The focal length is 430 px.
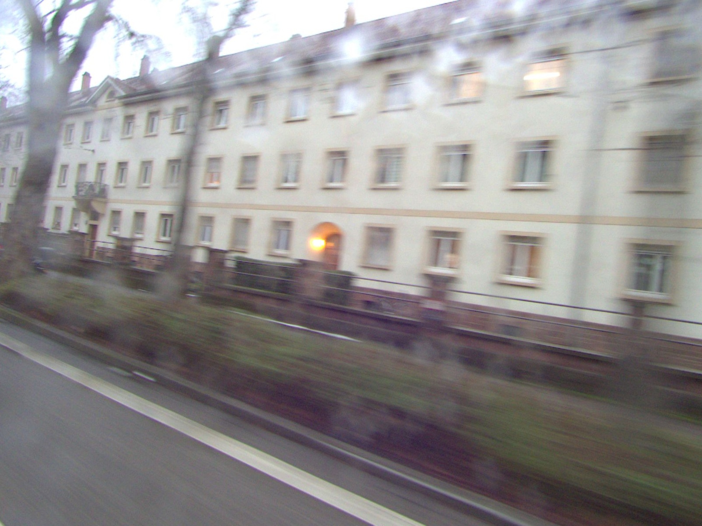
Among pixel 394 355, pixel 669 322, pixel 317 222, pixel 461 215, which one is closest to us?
pixel 669 322

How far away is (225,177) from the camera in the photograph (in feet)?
74.3

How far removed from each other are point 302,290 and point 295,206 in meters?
9.37

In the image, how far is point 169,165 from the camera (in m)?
25.8

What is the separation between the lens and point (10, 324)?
7948 mm

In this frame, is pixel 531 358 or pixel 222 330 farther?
pixel 531 358

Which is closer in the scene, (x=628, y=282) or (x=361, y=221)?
(x=628, y=282)

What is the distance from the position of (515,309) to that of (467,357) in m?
6.21

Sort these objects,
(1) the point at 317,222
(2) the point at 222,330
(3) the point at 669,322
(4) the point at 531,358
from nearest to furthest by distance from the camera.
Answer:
(3) the point at 669,322
(2) the point at 222,330
(4) the point at 531,358
(1) the point at 317,222

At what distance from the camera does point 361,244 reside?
1731cm

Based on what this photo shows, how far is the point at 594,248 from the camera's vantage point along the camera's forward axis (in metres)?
12.4

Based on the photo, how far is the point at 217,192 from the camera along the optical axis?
22919 millimetres

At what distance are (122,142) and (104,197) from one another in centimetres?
365

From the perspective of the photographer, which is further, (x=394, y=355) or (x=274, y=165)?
(x=274, y=165)

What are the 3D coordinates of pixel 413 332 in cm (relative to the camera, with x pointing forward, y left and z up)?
(888, -129, -140)

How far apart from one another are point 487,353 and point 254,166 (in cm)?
1677

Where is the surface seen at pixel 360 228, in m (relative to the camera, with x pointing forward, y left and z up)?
(17.41, -0.41, 1.35)

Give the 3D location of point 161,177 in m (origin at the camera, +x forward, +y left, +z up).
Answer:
(26.00, 10.93, 4.74)

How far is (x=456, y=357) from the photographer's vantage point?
8.28 m

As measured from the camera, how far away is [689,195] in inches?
131

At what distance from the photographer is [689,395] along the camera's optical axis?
612 centimetres

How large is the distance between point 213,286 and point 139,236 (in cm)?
1701

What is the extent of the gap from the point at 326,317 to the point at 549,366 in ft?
16.7
